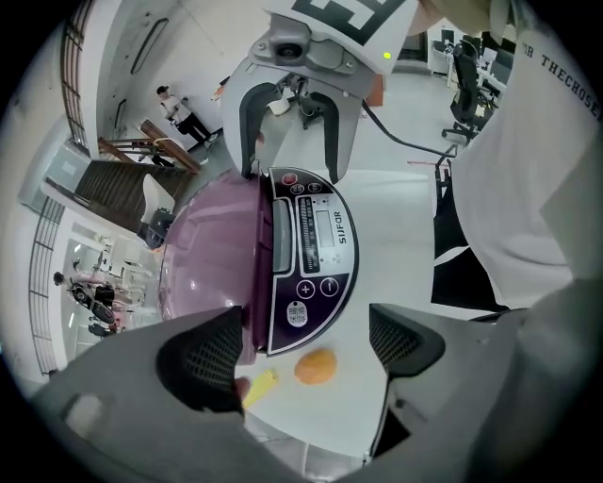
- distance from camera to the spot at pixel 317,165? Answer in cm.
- The camera is 151.5 cm from the spot at pixel 317,165.
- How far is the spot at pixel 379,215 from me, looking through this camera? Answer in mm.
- That's 316 mm.
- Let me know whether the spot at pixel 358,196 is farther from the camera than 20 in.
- no
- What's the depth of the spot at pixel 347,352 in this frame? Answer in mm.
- Somewhere near 240 mm.
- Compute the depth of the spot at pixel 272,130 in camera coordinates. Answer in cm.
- About 167.5 cm from the camera.
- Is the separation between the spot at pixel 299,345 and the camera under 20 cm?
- yes
